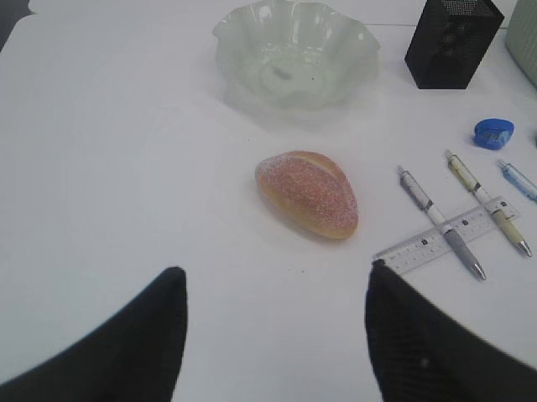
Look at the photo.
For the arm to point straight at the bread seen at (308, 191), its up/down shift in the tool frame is 64 mm down.
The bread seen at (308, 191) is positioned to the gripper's right.
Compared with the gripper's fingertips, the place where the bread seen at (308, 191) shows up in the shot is higher.
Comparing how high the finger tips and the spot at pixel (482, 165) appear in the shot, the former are lower.
